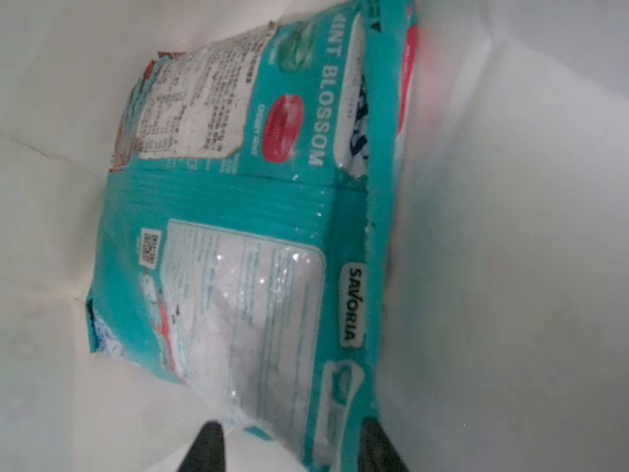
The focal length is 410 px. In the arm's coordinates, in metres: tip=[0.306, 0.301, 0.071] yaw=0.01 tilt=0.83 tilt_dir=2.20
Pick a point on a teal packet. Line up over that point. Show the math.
Teal packet: pixel (248, 216)
Spot straight below the gripper: (315, 420)
Gap right in the picture ≈ -0.017 m
Gap up in the picture ≈ 0.051 m
Picture right, in the arm's axes = (cos(yaw), sin(yaw)) = (cos(0.01), sin(0.01)) = (1.000, 0.010)
Picture up, in the arm's axes = (-sin(yaw), cos(yaw)) = (-0.010, 1.000)
Move = gap right · picture right + gap up · picture up = -0.017 · (1.000, 0.010) + 0.051 · (-0.010, 1.000) = (-0.018, 0.051) m
Goal = tip + move = (0.306, 0.301) + (-0.018, 0.051) = (0.288, 0.352) m
Length of the move = √((-0.018)² + 0.051²) = 0.054 m
Already lined up (within 0.02 m)? 0.054 ≥ 0.02, so no
